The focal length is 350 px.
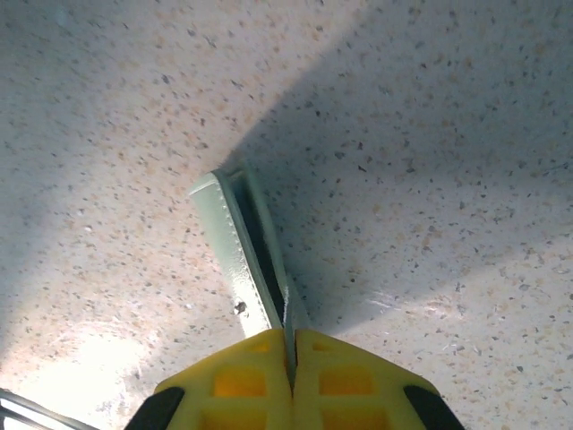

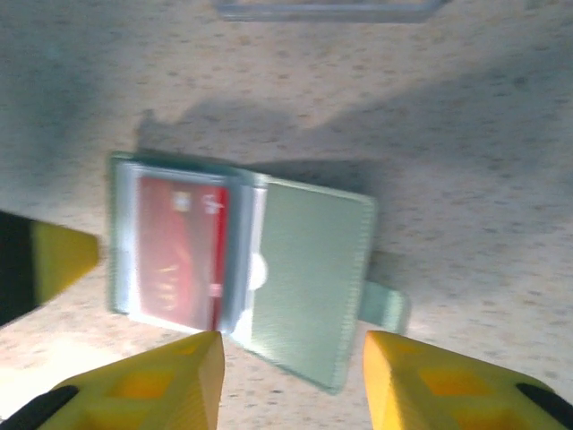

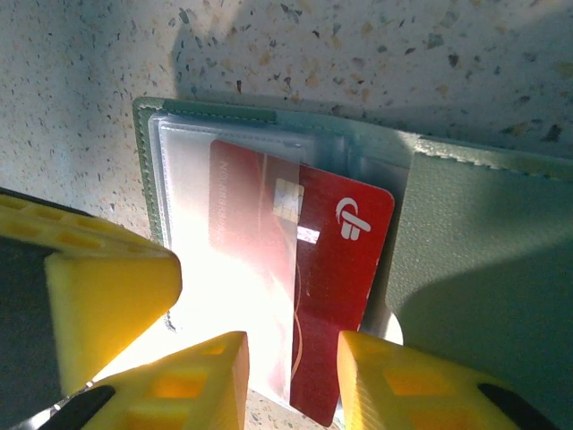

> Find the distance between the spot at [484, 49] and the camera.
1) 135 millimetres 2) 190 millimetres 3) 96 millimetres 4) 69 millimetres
4
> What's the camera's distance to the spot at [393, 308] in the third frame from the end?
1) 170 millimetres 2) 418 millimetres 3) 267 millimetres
1
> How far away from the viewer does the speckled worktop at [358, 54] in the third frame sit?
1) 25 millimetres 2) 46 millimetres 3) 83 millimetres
3
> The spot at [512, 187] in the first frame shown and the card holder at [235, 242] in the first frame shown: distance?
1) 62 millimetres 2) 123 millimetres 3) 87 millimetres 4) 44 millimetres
2
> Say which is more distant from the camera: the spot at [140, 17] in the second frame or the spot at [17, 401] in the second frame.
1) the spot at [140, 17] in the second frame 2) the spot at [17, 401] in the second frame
2
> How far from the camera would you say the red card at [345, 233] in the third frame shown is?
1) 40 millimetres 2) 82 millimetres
2
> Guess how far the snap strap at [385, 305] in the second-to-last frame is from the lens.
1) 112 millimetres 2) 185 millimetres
2
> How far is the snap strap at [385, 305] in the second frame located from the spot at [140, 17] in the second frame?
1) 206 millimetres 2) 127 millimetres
1
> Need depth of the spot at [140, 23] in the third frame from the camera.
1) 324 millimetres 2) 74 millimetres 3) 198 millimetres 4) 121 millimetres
4
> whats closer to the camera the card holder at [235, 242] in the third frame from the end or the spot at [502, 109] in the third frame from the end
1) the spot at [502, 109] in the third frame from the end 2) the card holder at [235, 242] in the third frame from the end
1
